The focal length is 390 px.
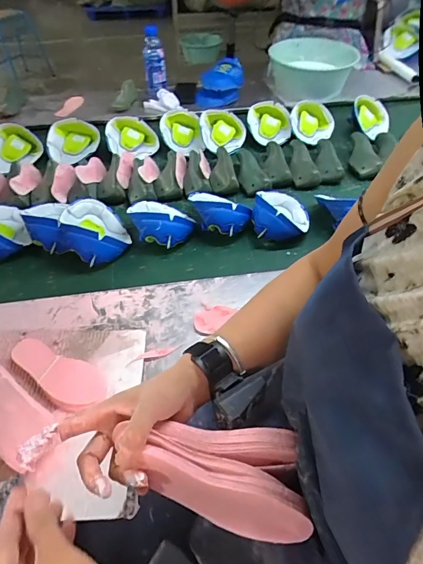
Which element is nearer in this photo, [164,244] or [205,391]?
[205,391]

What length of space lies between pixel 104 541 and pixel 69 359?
262 mm

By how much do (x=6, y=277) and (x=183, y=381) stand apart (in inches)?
23.96

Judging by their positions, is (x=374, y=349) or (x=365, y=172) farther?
(x=365, y=172)

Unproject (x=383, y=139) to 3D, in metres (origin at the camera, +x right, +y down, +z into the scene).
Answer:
(0.541, -0.449, 1.212)

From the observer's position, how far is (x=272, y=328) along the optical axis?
454 mm

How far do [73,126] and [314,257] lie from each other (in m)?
1.005

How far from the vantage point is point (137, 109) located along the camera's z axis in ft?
4.573

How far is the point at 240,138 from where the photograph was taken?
1224 millimetres

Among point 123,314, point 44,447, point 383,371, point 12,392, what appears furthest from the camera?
point 123,314

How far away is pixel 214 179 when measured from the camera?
1.028 metres

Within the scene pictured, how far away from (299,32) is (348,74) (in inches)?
12.07

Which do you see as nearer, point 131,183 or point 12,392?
point 12,392

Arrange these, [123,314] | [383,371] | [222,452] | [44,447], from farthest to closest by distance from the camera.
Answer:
[123,314]
[222,452]
[44,447]
[383,371]

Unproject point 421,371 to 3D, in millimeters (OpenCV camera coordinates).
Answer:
(125, 53, 230)

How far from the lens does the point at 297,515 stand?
339mm

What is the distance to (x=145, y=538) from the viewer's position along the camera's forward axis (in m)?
0.531

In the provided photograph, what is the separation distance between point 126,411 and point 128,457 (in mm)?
47

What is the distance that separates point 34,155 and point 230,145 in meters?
0.594

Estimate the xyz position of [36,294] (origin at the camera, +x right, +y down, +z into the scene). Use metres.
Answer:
(-0.355, 0.024, 0.780)

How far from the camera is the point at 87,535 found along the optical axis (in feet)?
1.691

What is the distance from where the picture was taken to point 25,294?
2.566 ft

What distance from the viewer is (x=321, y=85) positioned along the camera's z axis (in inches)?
56.45
